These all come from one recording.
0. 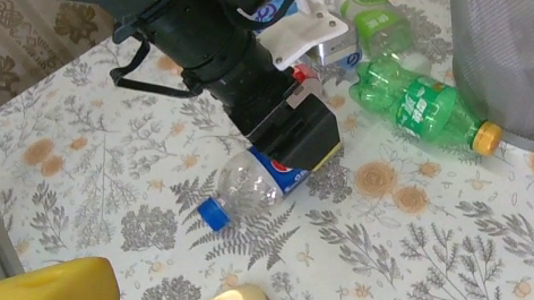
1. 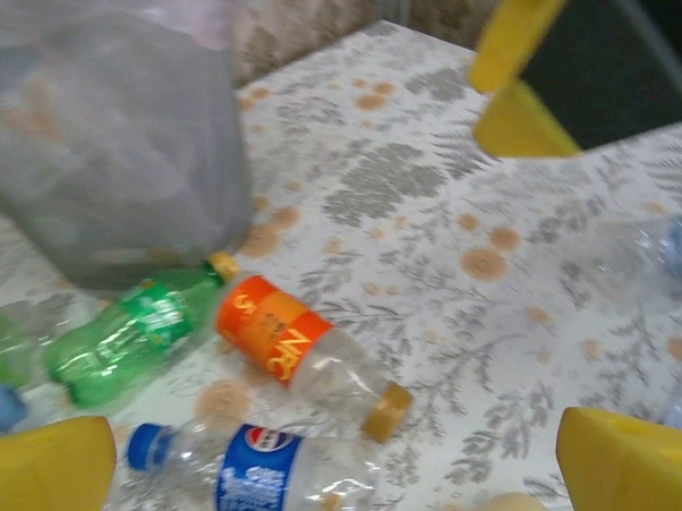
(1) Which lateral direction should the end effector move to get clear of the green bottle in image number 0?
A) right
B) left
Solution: B)
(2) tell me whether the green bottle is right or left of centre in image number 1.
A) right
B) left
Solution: B)
